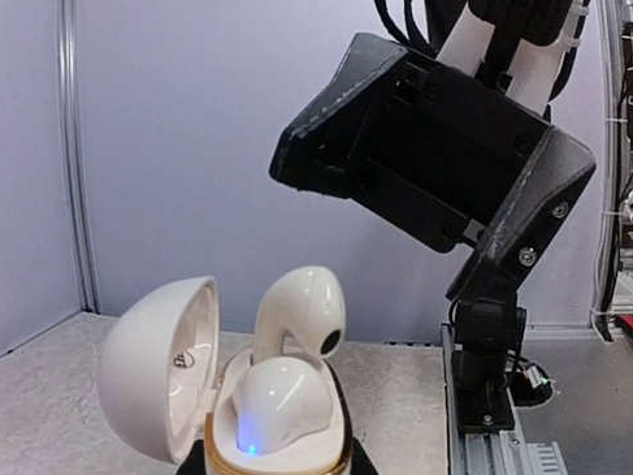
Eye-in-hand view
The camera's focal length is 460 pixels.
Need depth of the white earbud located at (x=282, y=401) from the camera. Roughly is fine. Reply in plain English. About 6cm from the camera.
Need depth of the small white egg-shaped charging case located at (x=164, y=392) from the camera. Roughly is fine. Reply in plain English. About 7cm from the camera.
